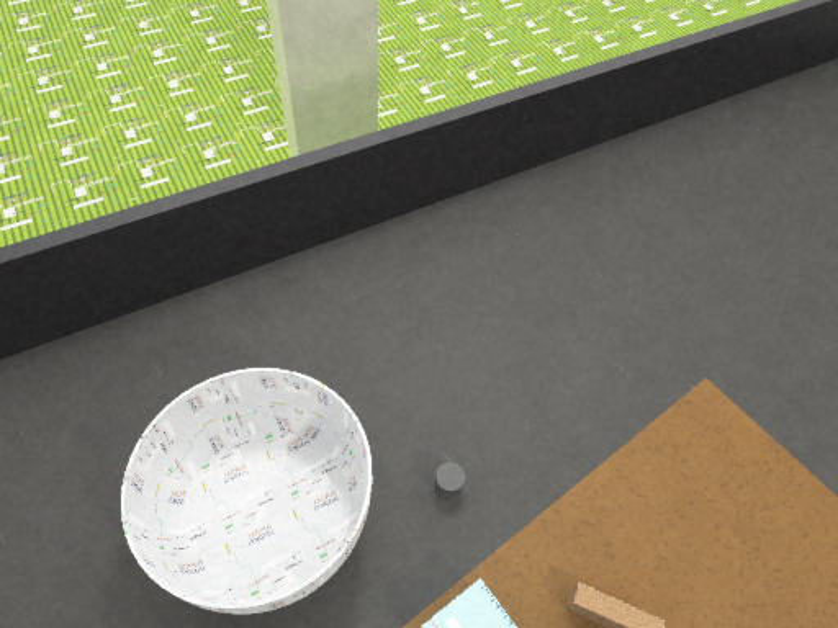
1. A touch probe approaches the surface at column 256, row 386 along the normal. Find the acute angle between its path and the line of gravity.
86°
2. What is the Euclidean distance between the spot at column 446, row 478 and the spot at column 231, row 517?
20.6 cm
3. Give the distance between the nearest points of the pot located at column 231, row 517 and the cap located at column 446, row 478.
6.8 cm
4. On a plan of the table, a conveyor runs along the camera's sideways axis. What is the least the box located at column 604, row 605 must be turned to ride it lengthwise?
23°
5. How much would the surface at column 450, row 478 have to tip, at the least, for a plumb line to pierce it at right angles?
1°
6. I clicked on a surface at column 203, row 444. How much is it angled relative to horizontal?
70°
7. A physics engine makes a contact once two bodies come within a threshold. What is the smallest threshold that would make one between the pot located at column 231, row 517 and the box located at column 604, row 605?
19.5 cm
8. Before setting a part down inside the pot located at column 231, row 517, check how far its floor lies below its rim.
9.5 cm
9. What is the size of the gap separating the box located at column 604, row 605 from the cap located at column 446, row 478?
13.1 cm
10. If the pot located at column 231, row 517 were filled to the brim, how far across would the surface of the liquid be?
19.7 cm
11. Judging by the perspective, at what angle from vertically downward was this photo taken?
34°
